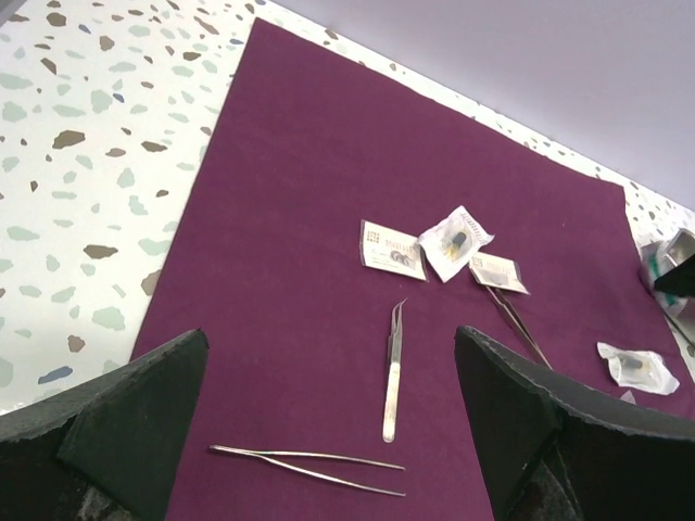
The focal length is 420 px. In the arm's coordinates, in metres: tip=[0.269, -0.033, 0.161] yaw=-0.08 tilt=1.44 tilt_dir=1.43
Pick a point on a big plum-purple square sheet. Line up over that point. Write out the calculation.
Big plum-purple square sheet: pixel (324, 145)
Going straight down, the gripper lands at: (236, 425)
Gap right in the image ≈ 0.049 m
Gap up in the image ≈ 0.279 m
Image right, in the arm's axes = (cos(yaw), sin(yaw)) = (cos(-0.08), sin(-0.08)) = (0.997, -0.080)
Image up, in the arm's axes = (-sin(yaw), cos(yaw)) = (0.080, 0.997)
Move = gap right × image right + gap up × image up = 0.049 × (0.997, -0.080) + 0.279 × (0.080, 0.997) = (0.071, 0.274) m
Target = tip + move = (0.269, -0.033) + (0.071, 0.274) = (0.340, 0.241) m
Length of the move = √(0.071² + 0.274²) = 0.283 m
Lined up to begin with (within 0.02 m)? 0.283 ≥ 0.02, so no
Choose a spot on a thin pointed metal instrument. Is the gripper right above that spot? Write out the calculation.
Thin pointed metal instrument: pixel (396, 315)
Going straight down, the gripper lands at: (236, 425)
Gap right in the image ≈ 0.122 m
Gap up in the image ≈ 0.102 m
Image right, in the arm's axes = (cos(yaw), sin(yaw)) = (cos(-0.08), sin(-0.08)) = (0.997, -0.080)
Image up, in the arm's axes = (-sin(yaw), cos(yaw)) = (0.080, 0.997)
Move = gap right × image right + gap up × image up = 0.122 × (0.997, -0.080) + 0.102 × (0.080, 0.997) = (0.130, 0.092) m
Target = tip + move = (0.269, -0.033) + (0.130, 0.092) = (0.399, 0.059) m
Length of the move = √(0.130² + 0.092²) = 0.159 m
Lined up (within 0.02 m)? 0.159 ≥ 0.02, so no
